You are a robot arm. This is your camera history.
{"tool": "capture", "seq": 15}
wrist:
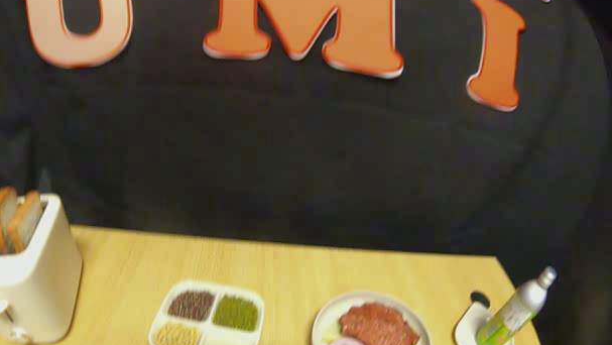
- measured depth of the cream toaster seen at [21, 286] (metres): 0.257
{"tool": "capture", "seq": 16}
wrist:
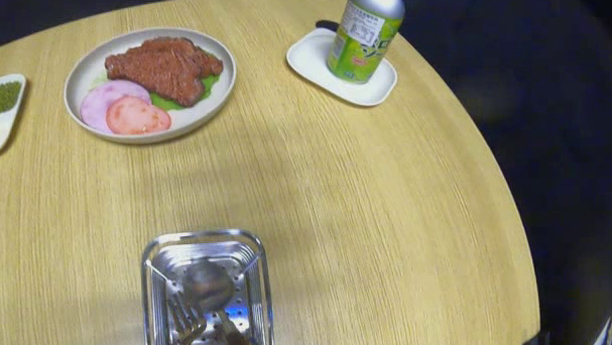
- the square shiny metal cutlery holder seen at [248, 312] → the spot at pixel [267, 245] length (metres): 0.074
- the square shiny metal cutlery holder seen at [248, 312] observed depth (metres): 0.268
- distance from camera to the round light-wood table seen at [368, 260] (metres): 0.325
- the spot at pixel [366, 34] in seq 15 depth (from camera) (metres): 0.549
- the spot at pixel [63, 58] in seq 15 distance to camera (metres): 0.525
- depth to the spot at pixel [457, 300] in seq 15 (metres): 0.605
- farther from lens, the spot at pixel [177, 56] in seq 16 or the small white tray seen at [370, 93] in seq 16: small white tray seen at [370, 93] in seq 16
